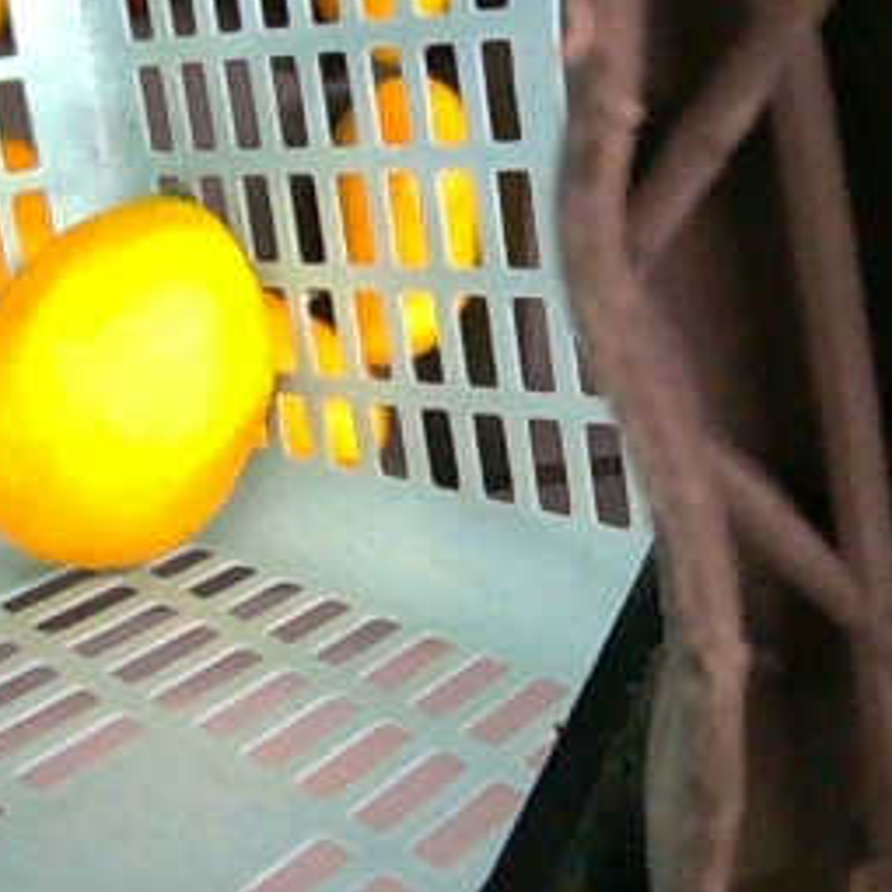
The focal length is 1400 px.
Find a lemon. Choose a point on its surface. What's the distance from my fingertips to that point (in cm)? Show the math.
Where the fingertips would meet: pixel (747, 565), depth: about 10.2 cm
Lemon: pixel (110, 383), depth: about 29.1 cm
Ahead = object depth - fingertip depth = 29.1 - 10.2 = 18.9 cm
Right of the fingertips: about -11.6 cm
Down from the fingertips: about 0.2 cm
Straight-line distance = sqrt(ahead^2 + right^2 + down^2) = sqrt(18.9^2 + (-11.6)^2 + 0.2^2) = 22.2 cm
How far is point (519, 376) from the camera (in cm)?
29.2
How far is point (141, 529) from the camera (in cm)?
30.5
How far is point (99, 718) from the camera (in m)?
0.273
